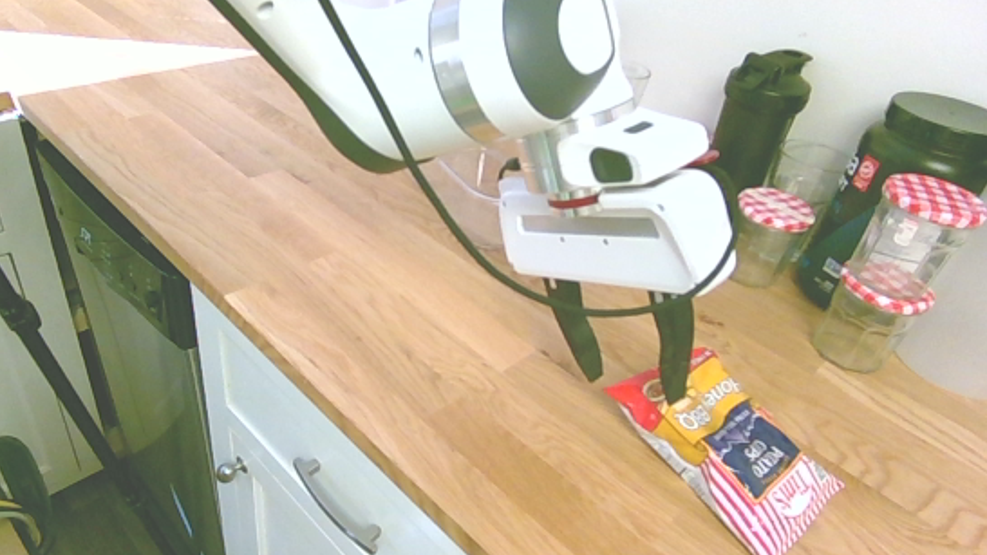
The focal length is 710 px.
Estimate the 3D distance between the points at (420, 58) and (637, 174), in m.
0.147
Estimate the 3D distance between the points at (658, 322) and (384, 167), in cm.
21.8
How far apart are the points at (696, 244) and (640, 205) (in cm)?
4.2
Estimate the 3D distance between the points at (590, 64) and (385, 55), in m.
0.114
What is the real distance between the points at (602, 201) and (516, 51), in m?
0.140
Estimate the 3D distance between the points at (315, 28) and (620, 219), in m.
0.231
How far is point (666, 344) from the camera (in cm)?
49.5
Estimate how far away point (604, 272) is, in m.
0.507
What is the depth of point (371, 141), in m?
0.434
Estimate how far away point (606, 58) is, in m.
0.401
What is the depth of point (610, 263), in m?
0.498
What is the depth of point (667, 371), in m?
0.505
